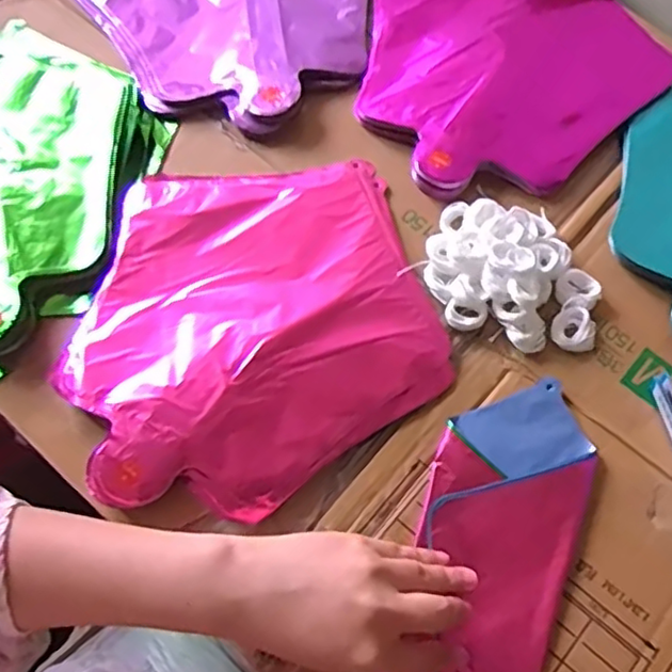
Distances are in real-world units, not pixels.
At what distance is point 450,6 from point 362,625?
48.3 cm

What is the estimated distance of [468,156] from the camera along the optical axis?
0.483 m

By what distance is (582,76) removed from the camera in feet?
1.704

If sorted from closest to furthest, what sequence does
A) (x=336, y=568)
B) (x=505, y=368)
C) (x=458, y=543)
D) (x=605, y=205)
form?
1. (x=336, y=568)
2. (x=458, y=543)
3. (x=505, y=368)
4. (x=605, y=205)

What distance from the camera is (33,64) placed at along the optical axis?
53.9 cm

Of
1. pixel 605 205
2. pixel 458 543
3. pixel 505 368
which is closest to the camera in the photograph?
pixel 458 543

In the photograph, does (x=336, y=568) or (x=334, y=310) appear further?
(x=334, y=310)

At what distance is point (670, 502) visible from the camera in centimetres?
39.4

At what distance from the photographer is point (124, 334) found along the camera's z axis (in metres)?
0.441

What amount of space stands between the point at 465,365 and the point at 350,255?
0.350 ft

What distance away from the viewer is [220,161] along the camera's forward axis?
1.646 ft

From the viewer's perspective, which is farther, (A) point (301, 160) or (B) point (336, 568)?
(A) point (301, 160)

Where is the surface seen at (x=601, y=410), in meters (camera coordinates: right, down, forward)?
(0.171, 0.048, 0.420)

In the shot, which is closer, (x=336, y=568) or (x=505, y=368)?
(x=336, y=568)

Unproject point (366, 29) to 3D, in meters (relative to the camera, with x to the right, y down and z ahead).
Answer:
(0.025, -0.247, 0.549)

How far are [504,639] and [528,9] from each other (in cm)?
48.0

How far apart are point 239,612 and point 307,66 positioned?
15.60 inches

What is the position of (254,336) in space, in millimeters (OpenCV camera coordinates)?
(-52, 1, 428)

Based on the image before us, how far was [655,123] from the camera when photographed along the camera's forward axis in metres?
0.501

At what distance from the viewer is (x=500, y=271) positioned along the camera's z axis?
426 mm

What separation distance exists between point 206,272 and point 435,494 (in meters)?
0.212

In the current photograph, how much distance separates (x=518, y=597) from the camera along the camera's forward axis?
0.374 meters

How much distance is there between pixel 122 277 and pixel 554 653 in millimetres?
358
